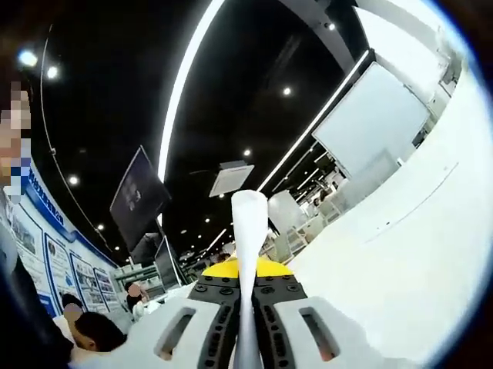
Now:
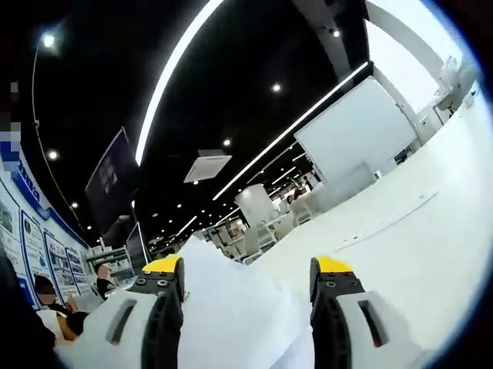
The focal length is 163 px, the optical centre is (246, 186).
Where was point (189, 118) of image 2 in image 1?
[207, 132]
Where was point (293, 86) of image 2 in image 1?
[302, 86]
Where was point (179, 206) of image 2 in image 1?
[207, 220]
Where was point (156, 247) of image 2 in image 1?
[187, 263]
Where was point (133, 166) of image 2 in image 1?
[156, 183]
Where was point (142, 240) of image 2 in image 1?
[171, 256]
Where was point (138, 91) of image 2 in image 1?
[151, 112]
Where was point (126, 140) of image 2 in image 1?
[146, 157]
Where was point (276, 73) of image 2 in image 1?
[283, 76]
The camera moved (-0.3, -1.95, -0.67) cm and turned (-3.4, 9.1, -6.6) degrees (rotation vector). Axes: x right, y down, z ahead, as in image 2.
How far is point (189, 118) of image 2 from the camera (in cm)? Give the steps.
Match in image 1: (207, 132)
Lens distortion: too large to triangulate
Estimated depth ~ 252.7 cm
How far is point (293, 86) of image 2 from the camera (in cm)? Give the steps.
Match in image 1: (302, 86)
Lens distortion: too large to triangulate
Estimated depth ~ 287.1 cm
